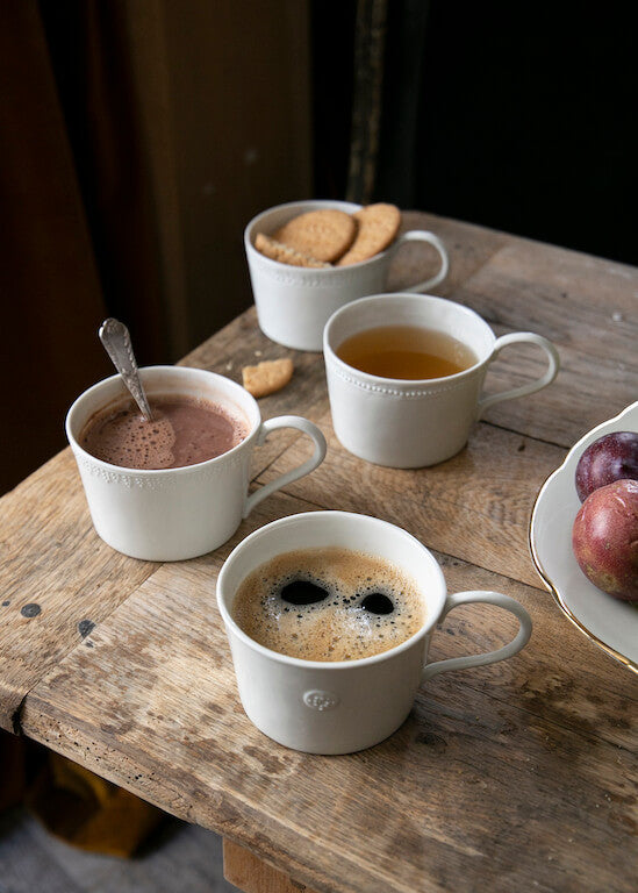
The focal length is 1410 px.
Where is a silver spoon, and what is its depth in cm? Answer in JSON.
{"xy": [124, 361], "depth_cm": 69.3}
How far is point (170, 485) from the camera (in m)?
0.645
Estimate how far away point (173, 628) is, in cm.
64.4
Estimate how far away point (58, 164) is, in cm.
91.4
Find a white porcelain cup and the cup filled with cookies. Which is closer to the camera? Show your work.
White porcelain cup: at (345, 684), depth: about 56.3 cm
Cup filled with cookies: at (323, 263), depth: about 81.9 cm
Comparison: 56.3 < 81.9
Closer to the camera: white porcelain cup
